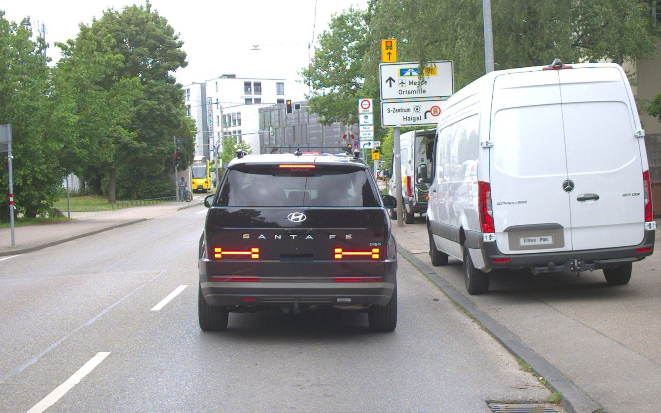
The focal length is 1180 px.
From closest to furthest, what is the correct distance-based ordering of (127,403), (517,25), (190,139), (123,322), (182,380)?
(127,403), (182,380), (123,322), (517,25), (190,139)

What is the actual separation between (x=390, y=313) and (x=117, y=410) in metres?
3.71

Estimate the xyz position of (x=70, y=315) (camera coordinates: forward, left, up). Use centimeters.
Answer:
(1285, 281, -122)

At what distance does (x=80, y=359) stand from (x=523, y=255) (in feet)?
17.3

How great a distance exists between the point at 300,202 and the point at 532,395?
292cm

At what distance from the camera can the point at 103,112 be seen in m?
44.9

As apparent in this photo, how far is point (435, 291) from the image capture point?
15607 mm

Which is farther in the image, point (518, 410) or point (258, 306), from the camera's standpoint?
point (258, 306)

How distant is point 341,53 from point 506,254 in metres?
60.4

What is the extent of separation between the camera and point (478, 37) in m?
28.4

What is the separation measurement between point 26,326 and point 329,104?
201ft

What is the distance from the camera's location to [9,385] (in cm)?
863

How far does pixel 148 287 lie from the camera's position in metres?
15.9

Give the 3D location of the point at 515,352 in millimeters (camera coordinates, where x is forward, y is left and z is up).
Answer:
(10220, -1620, -1295)

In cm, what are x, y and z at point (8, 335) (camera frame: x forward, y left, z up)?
(1148, 311, -128)

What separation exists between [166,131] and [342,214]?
199 feet

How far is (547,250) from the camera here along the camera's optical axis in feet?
42.2

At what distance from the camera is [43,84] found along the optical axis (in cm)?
4229

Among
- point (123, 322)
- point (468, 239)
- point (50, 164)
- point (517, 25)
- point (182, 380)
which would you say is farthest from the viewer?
point (50, 164)

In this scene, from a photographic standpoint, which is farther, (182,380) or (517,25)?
(517,25)

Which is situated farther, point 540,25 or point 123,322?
point 540,25

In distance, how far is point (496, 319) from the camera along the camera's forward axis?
40.8 ft

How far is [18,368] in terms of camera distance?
30.7 ft
